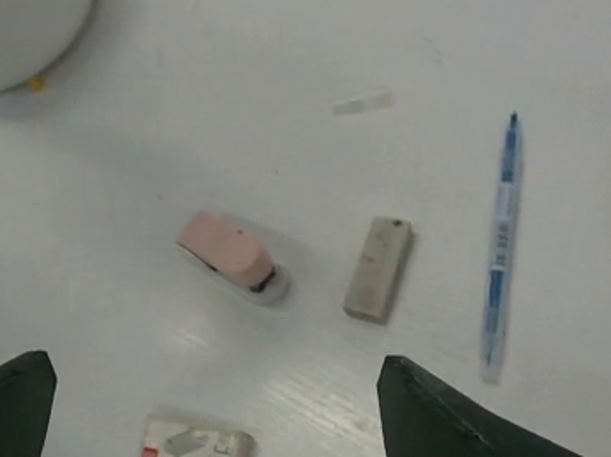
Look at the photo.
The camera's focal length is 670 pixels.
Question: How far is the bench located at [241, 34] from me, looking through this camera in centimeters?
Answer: 45.9

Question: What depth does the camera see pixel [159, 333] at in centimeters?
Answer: 37.4

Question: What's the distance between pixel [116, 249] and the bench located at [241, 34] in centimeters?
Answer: 16.8

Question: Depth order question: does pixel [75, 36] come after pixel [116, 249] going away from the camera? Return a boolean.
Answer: True

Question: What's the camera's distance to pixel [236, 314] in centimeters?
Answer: 36.7

